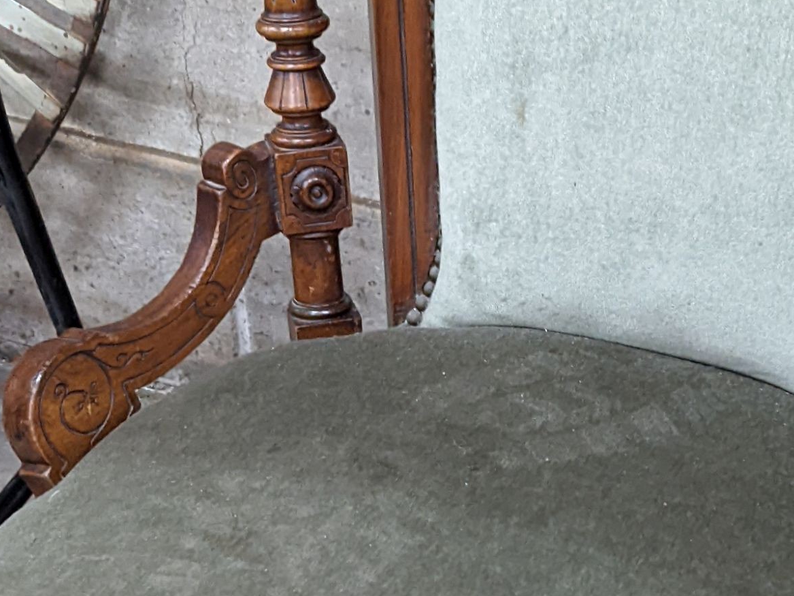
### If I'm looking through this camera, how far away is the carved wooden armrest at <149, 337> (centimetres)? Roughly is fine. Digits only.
129

